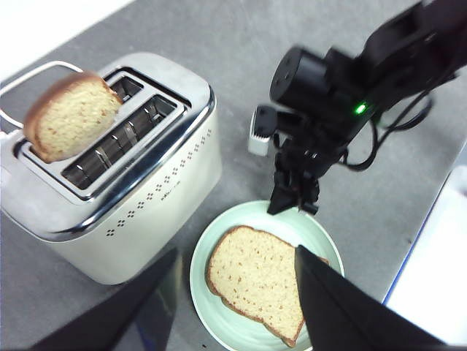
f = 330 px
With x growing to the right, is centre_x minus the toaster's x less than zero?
No
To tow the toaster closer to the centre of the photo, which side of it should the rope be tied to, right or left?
Right
